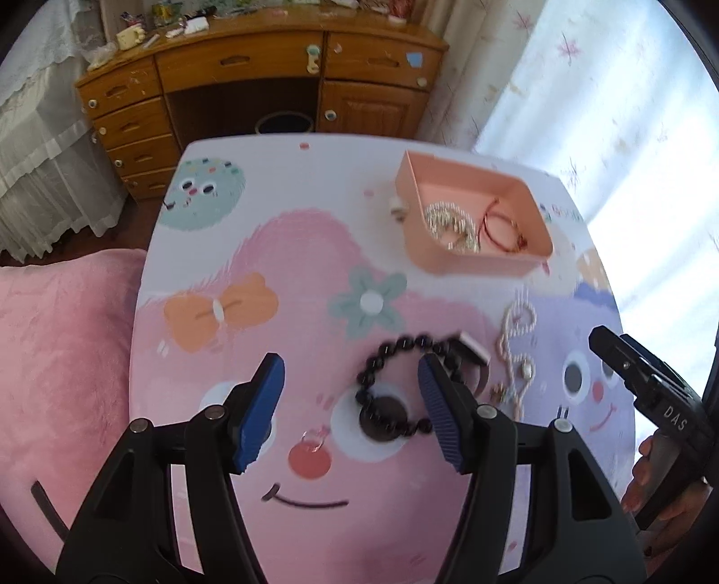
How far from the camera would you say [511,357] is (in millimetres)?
247

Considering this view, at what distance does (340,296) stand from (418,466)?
0.558 ft

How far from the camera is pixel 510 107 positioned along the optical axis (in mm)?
421

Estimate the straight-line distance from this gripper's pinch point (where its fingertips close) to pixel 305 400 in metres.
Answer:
0.11

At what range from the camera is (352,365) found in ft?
0.74

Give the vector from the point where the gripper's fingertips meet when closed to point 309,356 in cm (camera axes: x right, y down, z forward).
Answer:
(-3.6, 2.8, 9.4)

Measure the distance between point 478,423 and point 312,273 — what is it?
209 millimetres

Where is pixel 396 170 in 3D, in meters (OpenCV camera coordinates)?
(0.056, -0.143, 0.333)

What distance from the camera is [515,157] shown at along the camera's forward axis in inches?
20.31

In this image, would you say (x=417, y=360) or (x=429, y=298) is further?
(x=429, y=298)

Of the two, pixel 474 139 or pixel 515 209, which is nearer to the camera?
pixel 515 209

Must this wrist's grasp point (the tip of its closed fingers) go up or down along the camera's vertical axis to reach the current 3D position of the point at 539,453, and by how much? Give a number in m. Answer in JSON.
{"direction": "down", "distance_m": 0.017}

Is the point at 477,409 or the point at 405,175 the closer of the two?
the point at 477,409

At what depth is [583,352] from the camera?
26.1 centimetres

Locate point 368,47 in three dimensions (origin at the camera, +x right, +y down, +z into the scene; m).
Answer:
(0.042, -0.640, 0.552)

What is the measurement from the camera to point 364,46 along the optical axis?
21.64 inches

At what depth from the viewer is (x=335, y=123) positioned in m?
0.79

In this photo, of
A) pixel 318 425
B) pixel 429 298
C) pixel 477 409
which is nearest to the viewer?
pixel 477 409

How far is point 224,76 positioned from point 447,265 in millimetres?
796

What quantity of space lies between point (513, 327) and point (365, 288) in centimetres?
16.9

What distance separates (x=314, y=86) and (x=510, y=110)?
561 mm

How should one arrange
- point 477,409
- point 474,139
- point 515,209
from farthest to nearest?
point 474,139, point 515,209, point 477,409

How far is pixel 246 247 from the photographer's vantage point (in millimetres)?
258

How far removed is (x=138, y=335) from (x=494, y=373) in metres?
0.35

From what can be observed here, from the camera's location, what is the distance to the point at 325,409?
20.7 cm

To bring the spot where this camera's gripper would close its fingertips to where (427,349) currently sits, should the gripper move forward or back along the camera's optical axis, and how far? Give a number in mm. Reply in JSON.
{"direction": "forward", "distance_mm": 89}

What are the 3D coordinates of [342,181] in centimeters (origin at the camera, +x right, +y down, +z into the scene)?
(-1.2, -11.8, 31.1)
